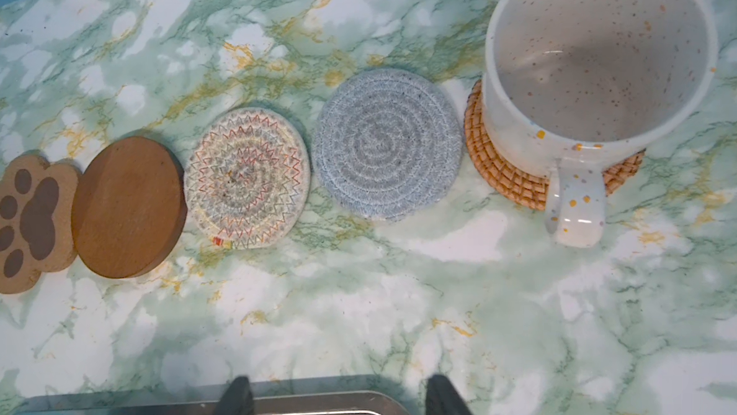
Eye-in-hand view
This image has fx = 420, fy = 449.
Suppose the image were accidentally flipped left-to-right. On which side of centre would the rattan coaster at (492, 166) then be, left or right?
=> Left
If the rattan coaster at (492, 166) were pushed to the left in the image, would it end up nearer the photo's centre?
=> Yes
